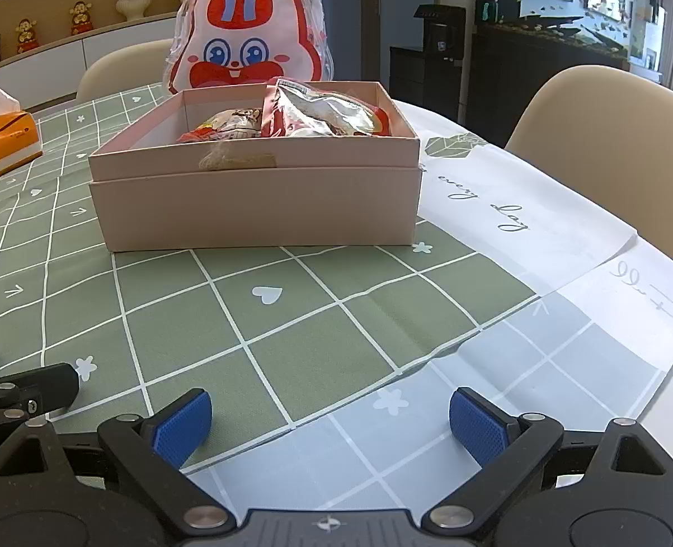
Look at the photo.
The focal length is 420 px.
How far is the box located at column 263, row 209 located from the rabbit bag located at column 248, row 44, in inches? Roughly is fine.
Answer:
approx 13 inches
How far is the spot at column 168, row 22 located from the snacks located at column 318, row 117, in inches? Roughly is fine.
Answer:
approx 49 inches
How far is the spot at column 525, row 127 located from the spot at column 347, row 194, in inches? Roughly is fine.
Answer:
approx 23 inches
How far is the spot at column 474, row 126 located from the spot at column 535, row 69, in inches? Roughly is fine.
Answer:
approx 23 inches
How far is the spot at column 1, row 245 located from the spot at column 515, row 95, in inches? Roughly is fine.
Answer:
approx 88 inches
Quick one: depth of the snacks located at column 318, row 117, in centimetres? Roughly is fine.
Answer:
Approximately 28 centimetres.
